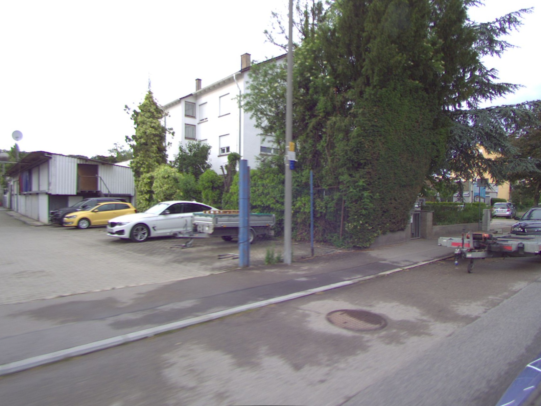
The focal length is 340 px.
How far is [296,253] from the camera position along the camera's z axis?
9.30 meters

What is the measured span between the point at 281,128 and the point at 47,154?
717 inches

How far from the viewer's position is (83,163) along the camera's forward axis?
23.7 metres

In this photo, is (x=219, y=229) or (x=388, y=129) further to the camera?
(x=219, y=229)

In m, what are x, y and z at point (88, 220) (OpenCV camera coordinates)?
(-10.05, 0.93, 18.47)

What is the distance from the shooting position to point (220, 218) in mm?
10986

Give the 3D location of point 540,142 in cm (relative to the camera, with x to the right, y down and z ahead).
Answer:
(2518, -541, 3141)

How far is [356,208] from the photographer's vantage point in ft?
32.9

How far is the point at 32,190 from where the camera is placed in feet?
96.4

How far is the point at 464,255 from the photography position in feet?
23.7

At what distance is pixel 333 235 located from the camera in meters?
11.5

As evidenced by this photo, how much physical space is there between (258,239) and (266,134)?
3882 millimetres

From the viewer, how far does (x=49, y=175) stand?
22.6m

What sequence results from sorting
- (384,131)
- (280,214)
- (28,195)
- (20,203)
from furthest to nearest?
(20,203)
(28,195)
(280,214)
(384,131)

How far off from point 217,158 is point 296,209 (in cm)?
1349

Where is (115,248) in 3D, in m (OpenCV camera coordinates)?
(-4.89, 1.38, 10.60)

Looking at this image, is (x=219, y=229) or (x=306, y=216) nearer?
(x=219, y=229)

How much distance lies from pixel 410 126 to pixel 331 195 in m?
3.25

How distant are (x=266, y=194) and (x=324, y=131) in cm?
335

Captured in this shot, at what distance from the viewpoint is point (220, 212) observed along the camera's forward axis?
1166 centimetres

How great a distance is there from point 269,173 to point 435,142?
618 cm

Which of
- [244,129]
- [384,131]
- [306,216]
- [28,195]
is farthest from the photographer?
[28,195]

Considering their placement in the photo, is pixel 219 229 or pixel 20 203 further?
pixel 20 203
